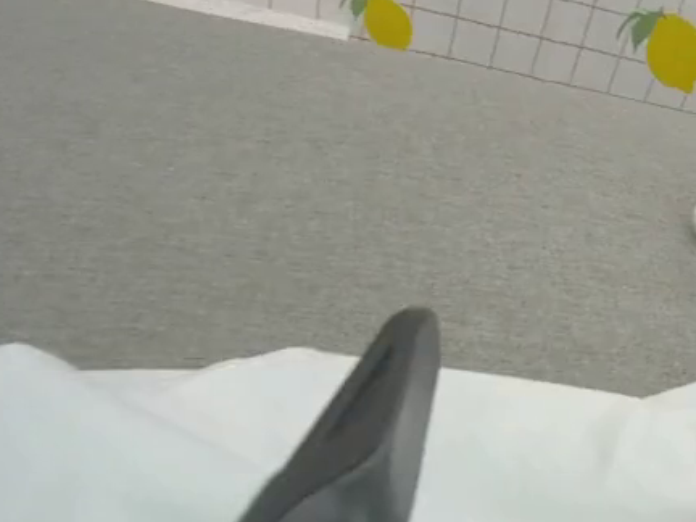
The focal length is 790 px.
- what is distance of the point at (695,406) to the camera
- Roughly 8.1in from the viewpoint.
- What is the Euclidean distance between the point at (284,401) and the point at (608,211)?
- They're about 6.1in apart.
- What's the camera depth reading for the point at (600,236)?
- It's about 11.1in away.
